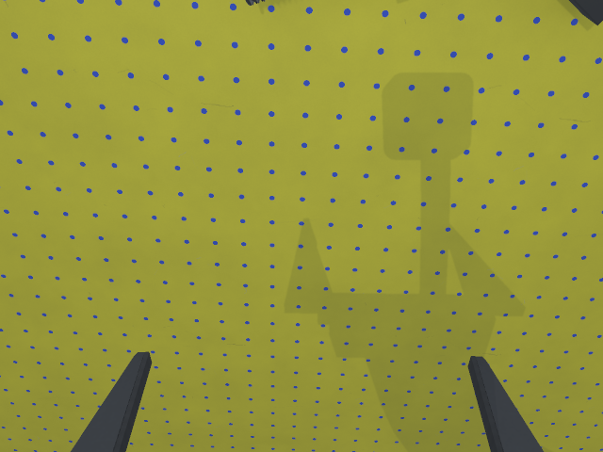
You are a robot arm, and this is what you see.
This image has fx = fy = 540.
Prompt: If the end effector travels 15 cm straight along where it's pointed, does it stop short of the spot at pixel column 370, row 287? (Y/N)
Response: Y

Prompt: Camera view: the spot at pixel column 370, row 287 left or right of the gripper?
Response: Right, I think.

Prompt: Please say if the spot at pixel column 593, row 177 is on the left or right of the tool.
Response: From what I can see, right.

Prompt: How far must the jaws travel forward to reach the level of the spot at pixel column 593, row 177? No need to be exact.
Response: Approximately 23 cm.

